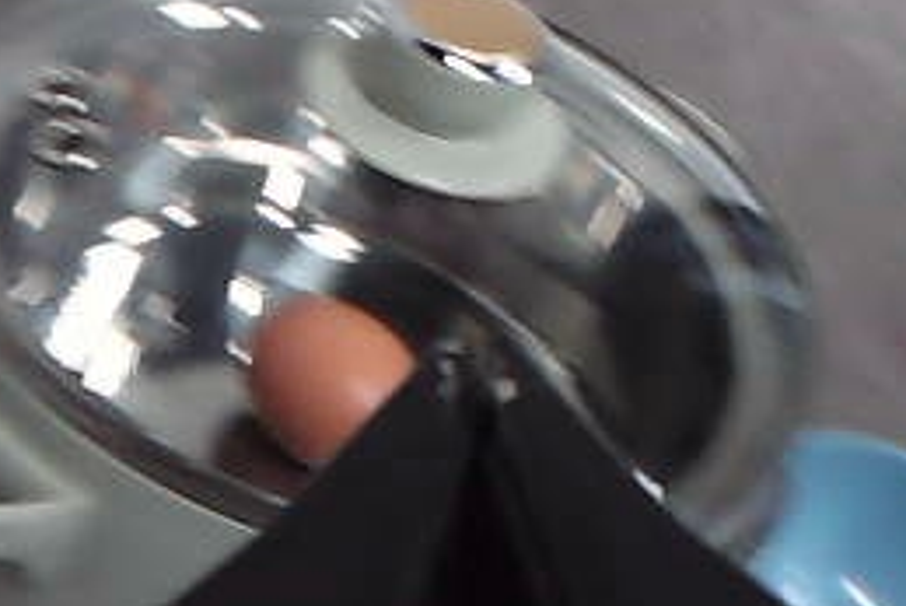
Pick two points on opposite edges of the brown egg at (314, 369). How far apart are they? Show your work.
Actual size ≈ 4.1 cm
Edge pixels: (267, 421), (366, 313)
Size in pixels = √((366 - 267)² + (421 - 313)²) = 147 px
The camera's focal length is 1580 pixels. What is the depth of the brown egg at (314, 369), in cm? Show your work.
Depth = focal length × actual size / size in pixels = 1580 × 4.1 / 147 = 44.1 cm
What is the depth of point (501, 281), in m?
0.497
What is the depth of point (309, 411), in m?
0.439
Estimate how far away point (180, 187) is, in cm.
44.3
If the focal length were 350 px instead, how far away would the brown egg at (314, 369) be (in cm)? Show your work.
Depth = focal length × actual size / size in pixels = 350 × 4.1 / 147 = 9.8 cm
